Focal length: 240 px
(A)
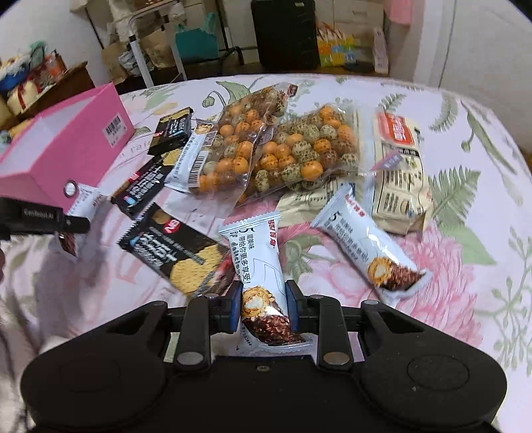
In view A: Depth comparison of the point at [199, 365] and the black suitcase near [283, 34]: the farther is the black suitcase near [283, 34].
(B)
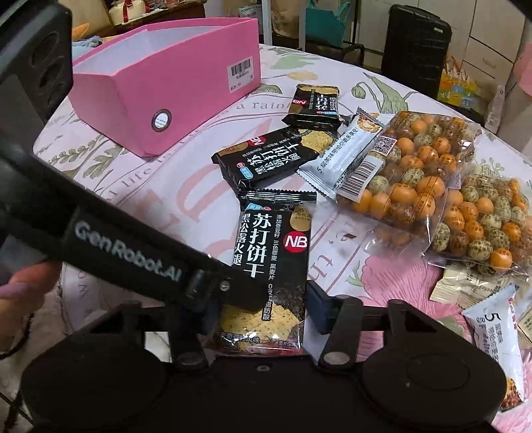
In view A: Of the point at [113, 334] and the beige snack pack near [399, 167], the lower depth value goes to the point at [113, 334].
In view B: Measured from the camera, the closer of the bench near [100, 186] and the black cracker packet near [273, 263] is the black cracker packet.
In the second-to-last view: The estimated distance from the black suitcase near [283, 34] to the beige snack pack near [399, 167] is fifty-five inches.
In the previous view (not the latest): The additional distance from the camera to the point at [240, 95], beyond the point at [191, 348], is twelve inches.
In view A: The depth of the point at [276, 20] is forty inches.
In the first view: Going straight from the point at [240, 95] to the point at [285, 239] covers eleven inches.
